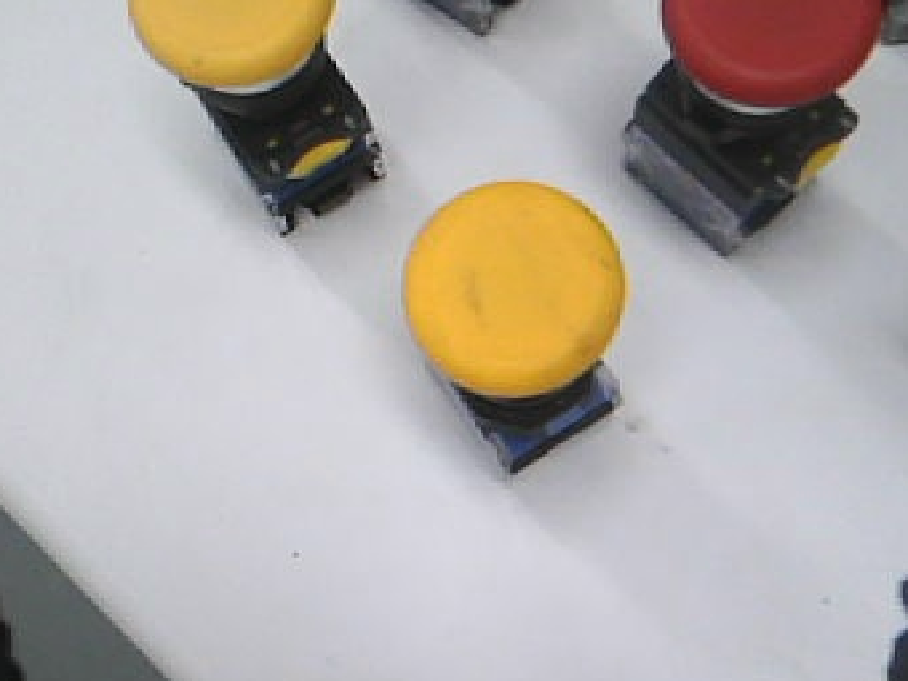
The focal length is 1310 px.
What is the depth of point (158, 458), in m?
0.291
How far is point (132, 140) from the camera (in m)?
0.313
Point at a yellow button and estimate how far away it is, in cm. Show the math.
Location: (516, 276)
Edges: (437, 365), (592, 211)
Size in the image = sqrt((592 - 437)^2 + (365 - 211)^2) = 218 px
Real size: about 3.7 cm
Distance from the camera = focal length * real size / size in the image = 1310 * 3.7 / 218 = 22.2 cm
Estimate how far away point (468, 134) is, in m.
0.308
